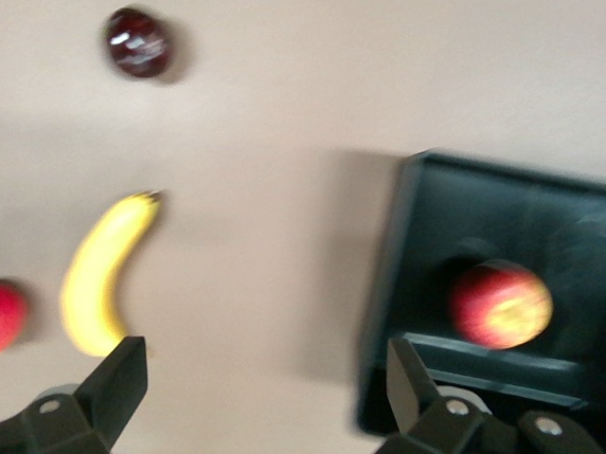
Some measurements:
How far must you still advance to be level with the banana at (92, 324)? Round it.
24 cm
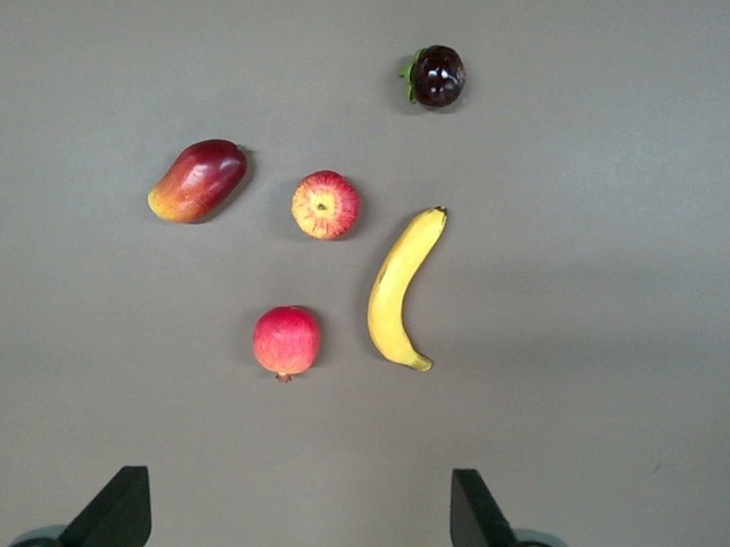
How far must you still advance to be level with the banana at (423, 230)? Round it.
41 cm
